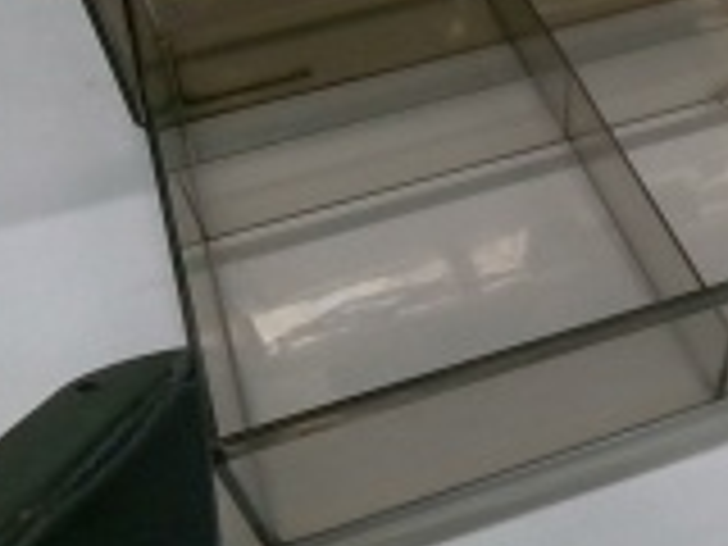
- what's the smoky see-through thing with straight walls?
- It's a tinted clear plastic box or organizer with compartments.
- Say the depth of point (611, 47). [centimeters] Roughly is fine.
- From the look of it, point (611, 47) is 21 cm from the camera.
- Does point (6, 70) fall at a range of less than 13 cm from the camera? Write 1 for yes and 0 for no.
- 0
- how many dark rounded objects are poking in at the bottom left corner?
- just one
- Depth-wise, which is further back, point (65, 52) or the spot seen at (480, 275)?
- Of point (65, 52) and the spot seen at (480, 275), the one sitting further away is point (65, 52).
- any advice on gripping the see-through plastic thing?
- grip gently, it could crack
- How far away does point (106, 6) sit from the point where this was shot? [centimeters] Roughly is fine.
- The photo places point (106, 6) at a depth of 19 cm.
